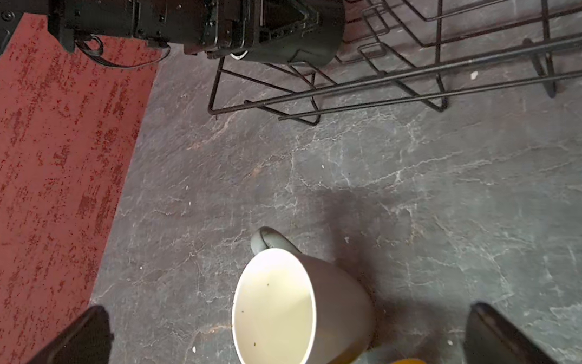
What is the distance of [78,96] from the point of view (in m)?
0.729

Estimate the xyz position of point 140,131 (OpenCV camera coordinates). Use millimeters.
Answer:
(-318, -104, 756)

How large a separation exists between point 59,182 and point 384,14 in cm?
66.5

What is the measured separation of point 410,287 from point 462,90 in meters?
0.162

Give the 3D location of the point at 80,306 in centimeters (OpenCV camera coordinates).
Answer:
(-41.1, 22.0, 75.0)

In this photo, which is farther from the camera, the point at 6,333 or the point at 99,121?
the point at 99,121

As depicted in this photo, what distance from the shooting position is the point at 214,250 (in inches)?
19.54

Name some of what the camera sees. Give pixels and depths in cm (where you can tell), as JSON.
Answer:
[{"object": "grey mug", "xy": [303, 319]}, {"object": "black mug", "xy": [325, 38], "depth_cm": 32.5}]

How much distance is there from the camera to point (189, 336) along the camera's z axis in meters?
0.488

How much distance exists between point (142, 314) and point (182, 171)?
0.666 feet

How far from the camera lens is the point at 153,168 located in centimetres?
67.1

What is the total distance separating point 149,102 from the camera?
764 millimetres

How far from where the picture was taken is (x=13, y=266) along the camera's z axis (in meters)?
0.663

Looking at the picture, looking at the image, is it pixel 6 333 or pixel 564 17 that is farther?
pixel 6 333

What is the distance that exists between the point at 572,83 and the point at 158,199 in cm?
57.2

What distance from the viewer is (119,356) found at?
0.582 metres

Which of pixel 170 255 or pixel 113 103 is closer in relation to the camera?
pixel 170 255

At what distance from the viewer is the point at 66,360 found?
0.086 meters
